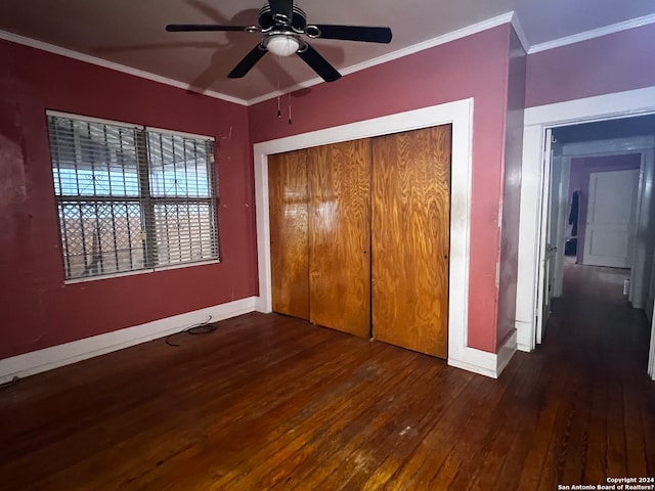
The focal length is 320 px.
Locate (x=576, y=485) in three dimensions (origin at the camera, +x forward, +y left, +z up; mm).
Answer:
(1530, -1182, -1138)

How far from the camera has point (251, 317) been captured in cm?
402

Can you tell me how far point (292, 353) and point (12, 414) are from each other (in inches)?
77.4

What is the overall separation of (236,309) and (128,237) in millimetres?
1517

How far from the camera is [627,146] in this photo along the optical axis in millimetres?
4098

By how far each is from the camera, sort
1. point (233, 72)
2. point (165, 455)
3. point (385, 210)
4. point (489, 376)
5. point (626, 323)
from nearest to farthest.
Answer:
1. point (165, 455)
2. point (233, 72)
3. point (489, 376)
4. point (385, 210)
5. point (626, 323)

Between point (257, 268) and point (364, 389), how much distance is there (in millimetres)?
2322

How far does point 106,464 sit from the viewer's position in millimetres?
1705

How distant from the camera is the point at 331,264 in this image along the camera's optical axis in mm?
3514

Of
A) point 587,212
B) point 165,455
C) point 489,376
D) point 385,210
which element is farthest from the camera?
point 587,212

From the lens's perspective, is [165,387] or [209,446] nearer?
[209,446]

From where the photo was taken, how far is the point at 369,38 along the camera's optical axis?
5.75ft

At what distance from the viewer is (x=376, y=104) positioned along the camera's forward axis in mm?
2939

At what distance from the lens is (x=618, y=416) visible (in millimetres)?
2012

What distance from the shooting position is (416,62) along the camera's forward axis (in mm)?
2701

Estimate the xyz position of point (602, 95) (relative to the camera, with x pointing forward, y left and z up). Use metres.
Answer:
(2.43, -2.07, 1.13)

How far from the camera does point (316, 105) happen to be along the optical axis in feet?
11.1

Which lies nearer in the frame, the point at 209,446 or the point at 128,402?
the point at 209,446

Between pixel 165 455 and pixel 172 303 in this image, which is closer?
pixel 165 455

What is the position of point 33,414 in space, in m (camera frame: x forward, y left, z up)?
(2.15, 1.96, -1.13)

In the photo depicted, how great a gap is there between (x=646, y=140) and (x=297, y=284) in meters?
4.68

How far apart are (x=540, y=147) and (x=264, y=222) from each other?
9.77ft

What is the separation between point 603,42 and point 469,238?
1.75 meters
